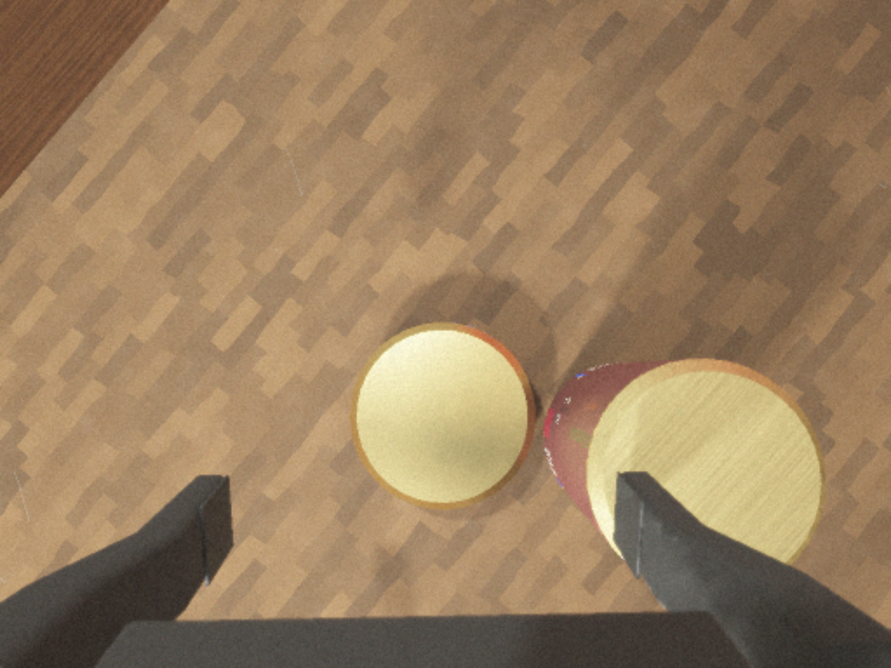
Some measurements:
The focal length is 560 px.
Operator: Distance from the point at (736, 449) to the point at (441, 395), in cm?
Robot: approx. 12.2 cm
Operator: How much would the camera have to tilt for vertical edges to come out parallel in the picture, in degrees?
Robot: approx. 86°
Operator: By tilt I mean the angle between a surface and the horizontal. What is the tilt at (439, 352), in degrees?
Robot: approx. 0°
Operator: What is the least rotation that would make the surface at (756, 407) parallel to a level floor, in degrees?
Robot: approx. 0°
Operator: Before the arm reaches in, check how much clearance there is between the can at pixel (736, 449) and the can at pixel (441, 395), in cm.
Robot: approx. 0.8 cm
